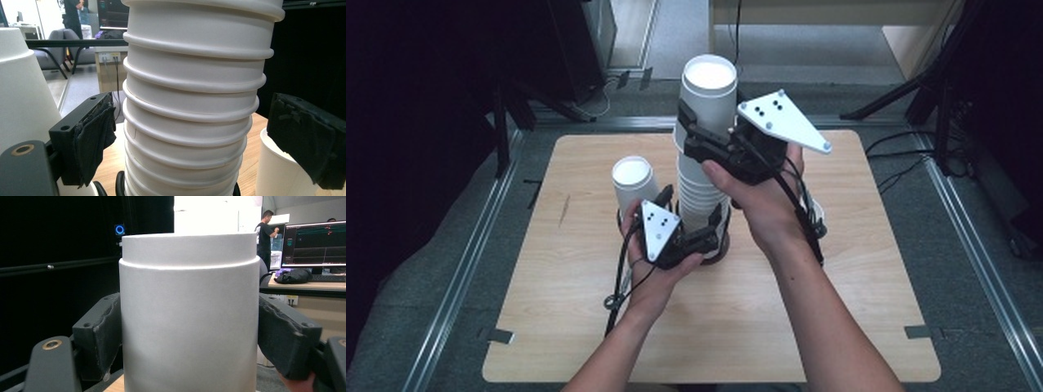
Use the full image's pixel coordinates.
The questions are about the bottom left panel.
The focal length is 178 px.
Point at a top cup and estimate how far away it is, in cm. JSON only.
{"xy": [189, 314], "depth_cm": 6.1}
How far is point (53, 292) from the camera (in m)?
0.971
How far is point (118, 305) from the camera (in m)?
0.086
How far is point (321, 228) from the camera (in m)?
1.407
